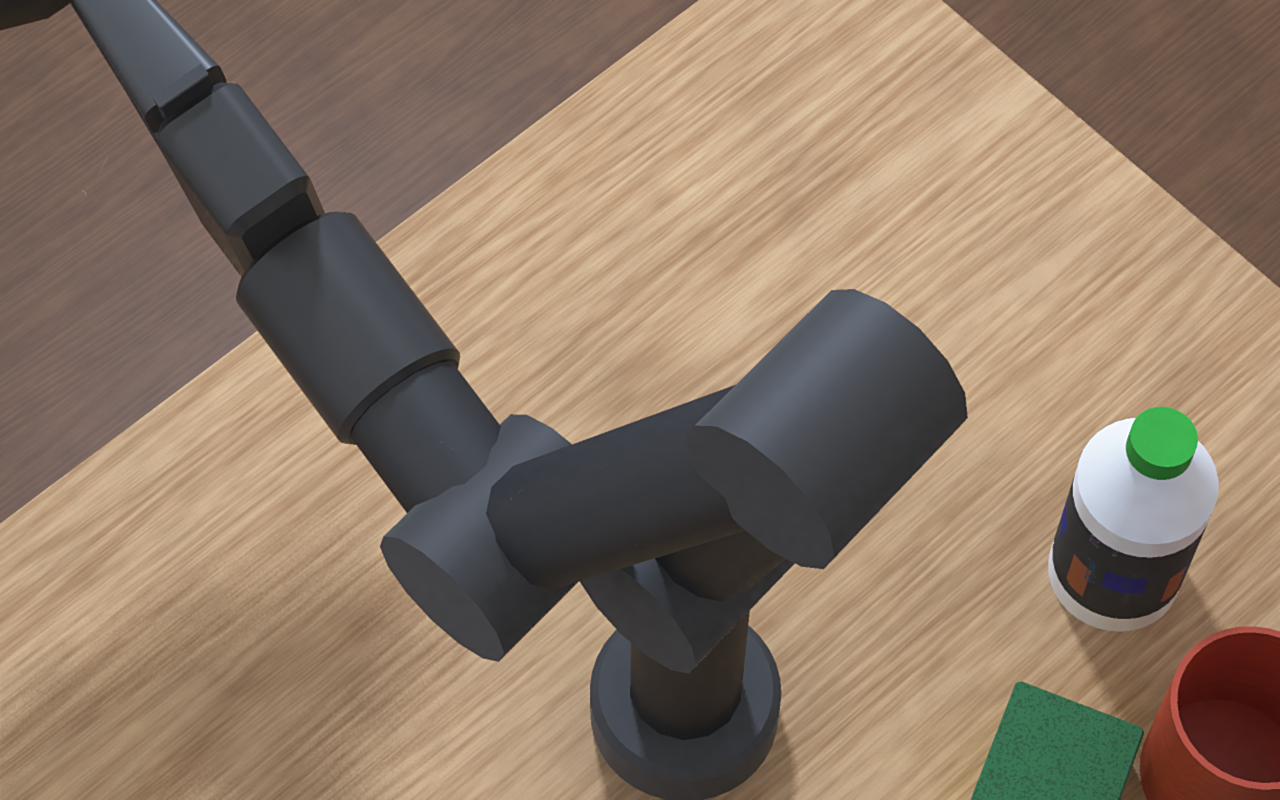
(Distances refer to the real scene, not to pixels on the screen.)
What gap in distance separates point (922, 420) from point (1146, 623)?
0.42 m

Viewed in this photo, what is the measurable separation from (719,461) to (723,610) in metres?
0.18

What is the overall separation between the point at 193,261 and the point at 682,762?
3.589 ft

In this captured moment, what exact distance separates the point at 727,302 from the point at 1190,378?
0.24 m

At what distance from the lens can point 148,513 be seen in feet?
4.56

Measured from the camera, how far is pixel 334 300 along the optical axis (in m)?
1.13

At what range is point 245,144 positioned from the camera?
111.7 cm

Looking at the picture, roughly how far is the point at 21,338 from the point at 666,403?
970mm

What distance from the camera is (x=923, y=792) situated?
4.344 feet

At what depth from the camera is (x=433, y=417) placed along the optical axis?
1.12 metres

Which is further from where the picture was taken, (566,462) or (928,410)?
(566,462)

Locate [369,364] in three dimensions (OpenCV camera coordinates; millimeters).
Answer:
(-107, -14, 1123)

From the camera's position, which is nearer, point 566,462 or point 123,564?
point 566,462

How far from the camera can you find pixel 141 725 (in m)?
1.34

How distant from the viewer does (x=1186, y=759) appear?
1253 millimetres

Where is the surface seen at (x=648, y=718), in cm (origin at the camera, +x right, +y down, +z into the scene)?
(0.4, 14.5, 129.4)

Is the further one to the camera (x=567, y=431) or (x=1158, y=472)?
(x=567, y=431)

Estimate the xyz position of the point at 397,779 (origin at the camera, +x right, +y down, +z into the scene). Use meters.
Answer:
(-0.113, 0.177, 1.325)

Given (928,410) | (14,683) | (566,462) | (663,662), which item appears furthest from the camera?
(14,683)

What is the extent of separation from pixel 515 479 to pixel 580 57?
1.32m

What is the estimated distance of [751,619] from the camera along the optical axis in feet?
4.48

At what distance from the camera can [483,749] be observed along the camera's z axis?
133.2 centimetres

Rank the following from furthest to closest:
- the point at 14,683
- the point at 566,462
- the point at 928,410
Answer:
the point at 14,683 > the point at 566,462 > the point at 928,410
